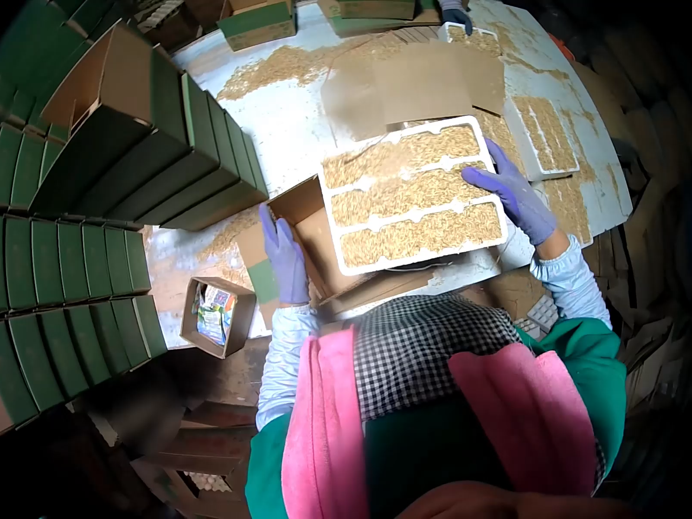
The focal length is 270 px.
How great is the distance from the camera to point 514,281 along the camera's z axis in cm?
143.8

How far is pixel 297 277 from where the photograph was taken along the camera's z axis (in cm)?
40.5

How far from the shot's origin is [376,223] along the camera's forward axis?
35.9cm

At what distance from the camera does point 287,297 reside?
40.2 centimetres

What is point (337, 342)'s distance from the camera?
332mm

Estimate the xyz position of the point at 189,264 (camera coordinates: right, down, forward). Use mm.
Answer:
(-465, 17, 693)

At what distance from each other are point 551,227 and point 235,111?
875 millimetres

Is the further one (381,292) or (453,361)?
(381,292)

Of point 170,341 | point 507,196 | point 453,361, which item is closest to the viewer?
point 453,361

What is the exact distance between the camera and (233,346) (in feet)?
1.909

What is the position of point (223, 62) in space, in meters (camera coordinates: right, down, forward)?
(-0.473, -0.750, 0.724)

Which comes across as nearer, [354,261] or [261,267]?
[354,261]

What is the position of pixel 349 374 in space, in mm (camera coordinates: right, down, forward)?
(3, 127, 275)

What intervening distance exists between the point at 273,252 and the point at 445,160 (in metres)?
0.291

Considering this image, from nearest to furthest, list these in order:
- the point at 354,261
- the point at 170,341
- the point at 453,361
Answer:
the point at 453,361
the point at 354,261
the point at 170,341

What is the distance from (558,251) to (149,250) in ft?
3.420

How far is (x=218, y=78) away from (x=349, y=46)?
48.2 cm

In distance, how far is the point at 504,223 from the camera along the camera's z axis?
309 mm

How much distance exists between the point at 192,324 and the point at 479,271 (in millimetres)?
782

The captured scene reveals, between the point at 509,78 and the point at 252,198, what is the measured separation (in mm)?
1005

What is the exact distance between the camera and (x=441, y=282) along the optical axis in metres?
0.656

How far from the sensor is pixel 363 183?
358mm

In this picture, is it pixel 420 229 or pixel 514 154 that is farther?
pixel 514 154
